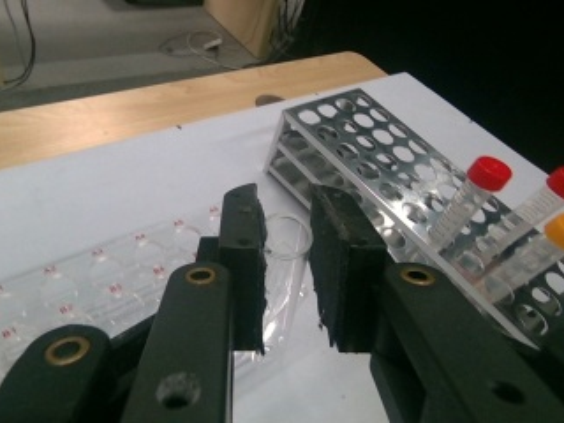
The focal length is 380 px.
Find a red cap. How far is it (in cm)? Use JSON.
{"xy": [490, 173], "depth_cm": 21.5}
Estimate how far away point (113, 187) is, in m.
0.33
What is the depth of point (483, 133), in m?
0.52
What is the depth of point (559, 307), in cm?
24.3
